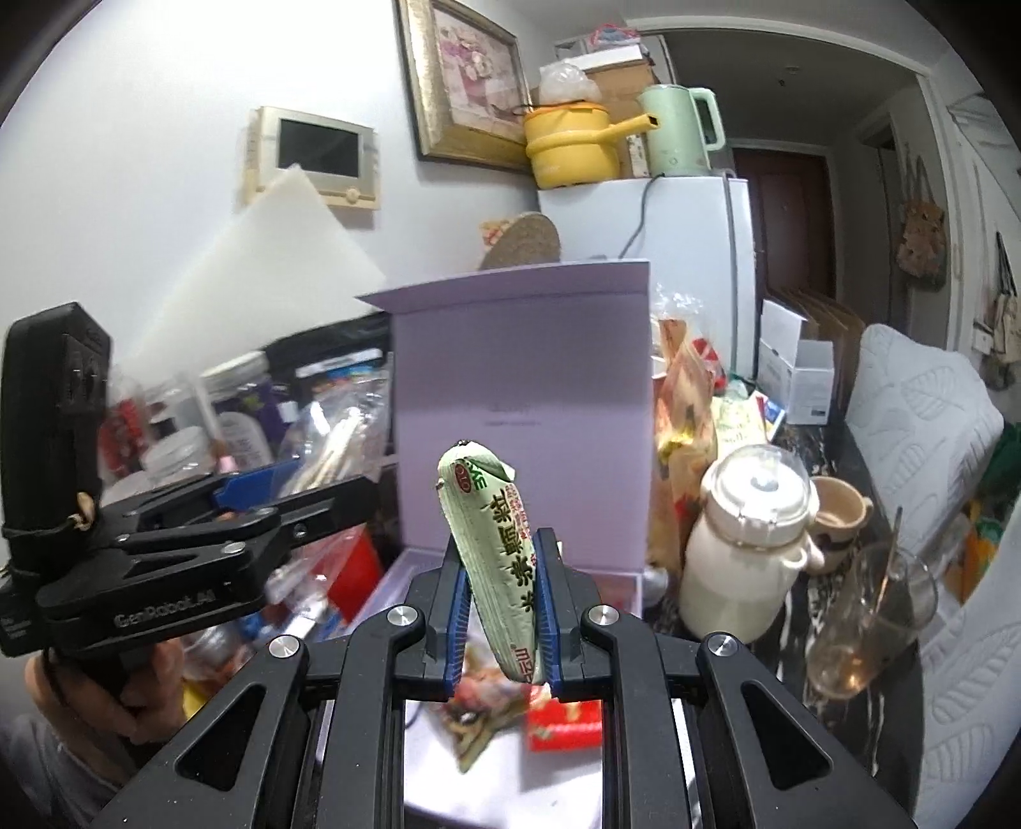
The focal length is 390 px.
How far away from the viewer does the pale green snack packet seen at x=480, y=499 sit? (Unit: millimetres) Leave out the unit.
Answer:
96
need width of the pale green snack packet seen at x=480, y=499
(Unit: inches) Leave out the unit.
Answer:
0.7
